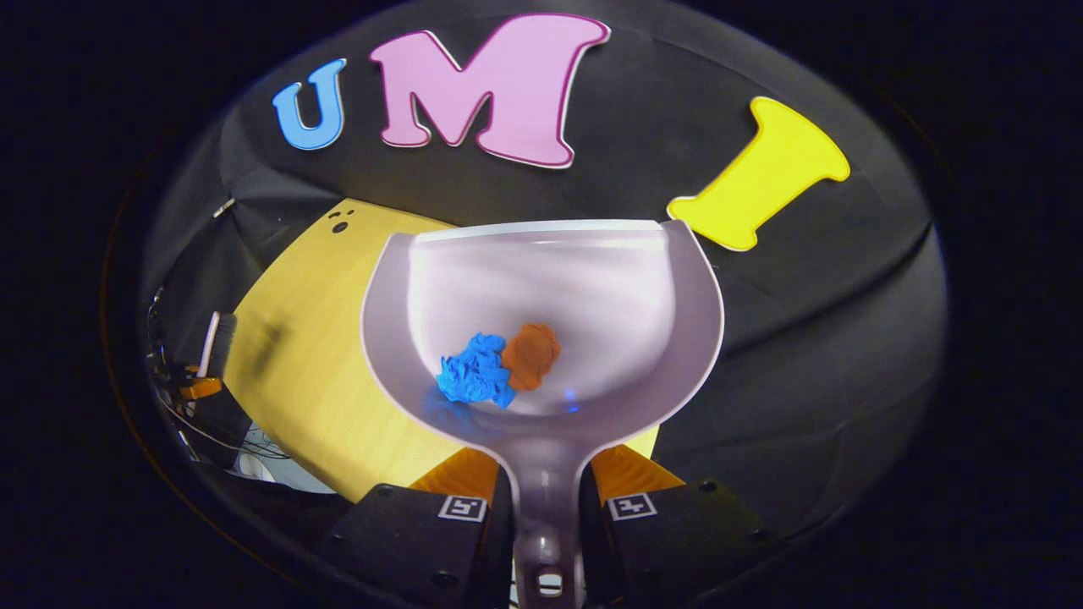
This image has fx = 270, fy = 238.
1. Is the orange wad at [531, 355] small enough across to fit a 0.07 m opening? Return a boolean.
True
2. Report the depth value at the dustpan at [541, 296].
About 0.162 m.
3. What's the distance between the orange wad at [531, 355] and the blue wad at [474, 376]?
About 0.035 m.
